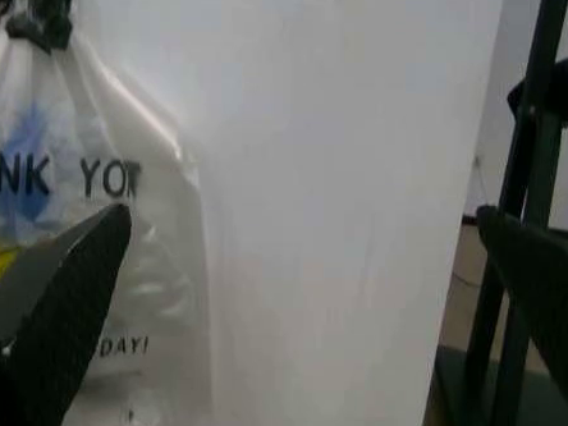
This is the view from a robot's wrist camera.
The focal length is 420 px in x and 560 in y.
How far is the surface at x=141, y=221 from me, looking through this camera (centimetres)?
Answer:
It's roughly 42.7 centimetres from the lens.
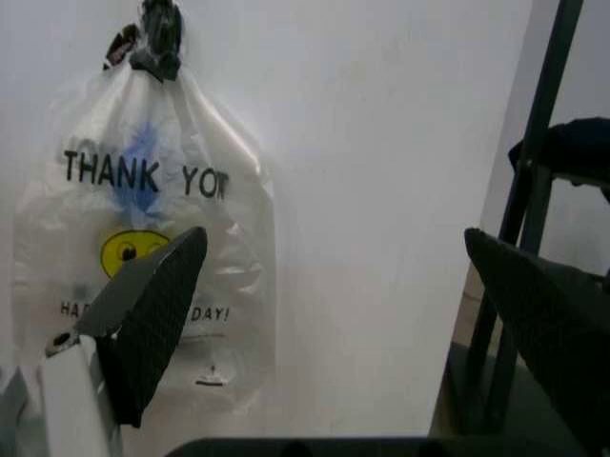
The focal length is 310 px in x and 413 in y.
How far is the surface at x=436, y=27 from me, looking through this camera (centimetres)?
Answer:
It's roughly 44.0 centimetres from the lens.
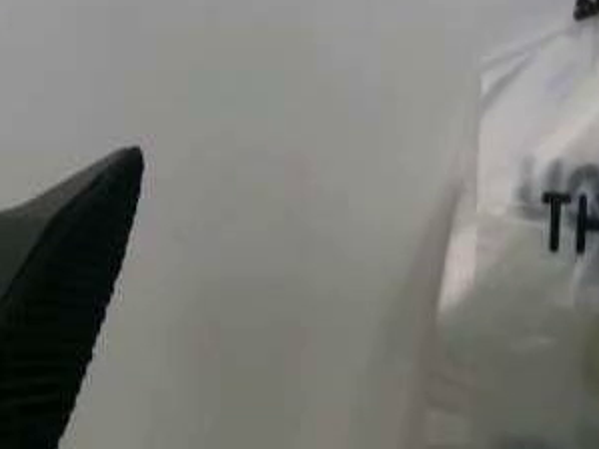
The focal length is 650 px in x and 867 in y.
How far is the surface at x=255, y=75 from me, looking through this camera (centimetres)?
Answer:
It's roughly 41.8 centimetres from the lens.
